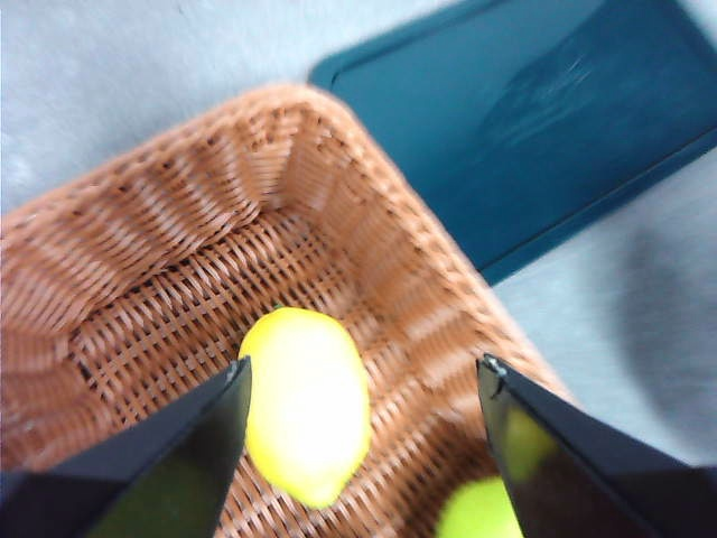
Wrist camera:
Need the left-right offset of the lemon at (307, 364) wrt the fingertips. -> Left: 0.024 m.
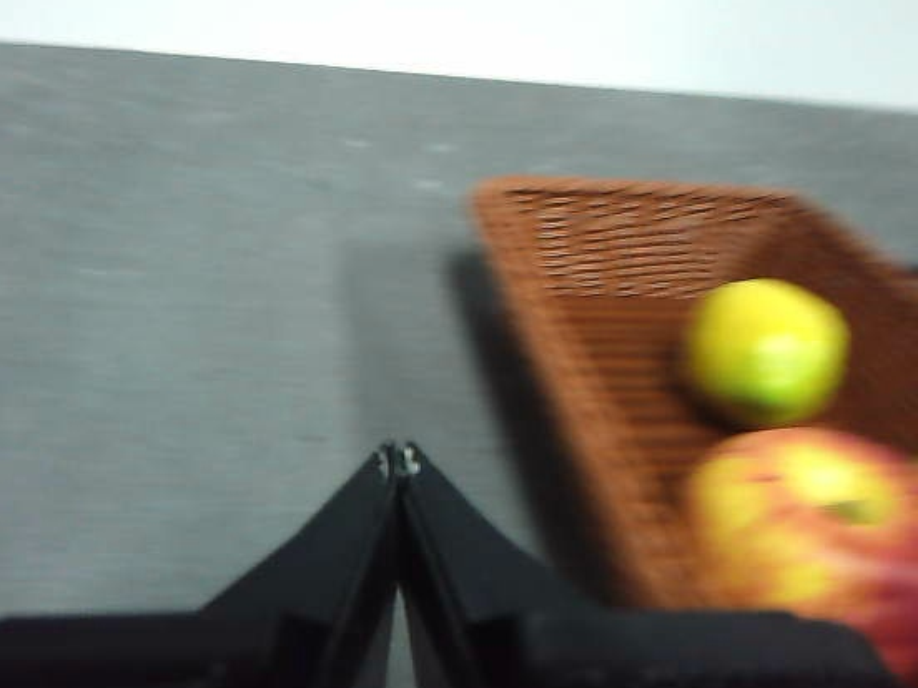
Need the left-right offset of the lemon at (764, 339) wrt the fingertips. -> Right: 0.143 m.
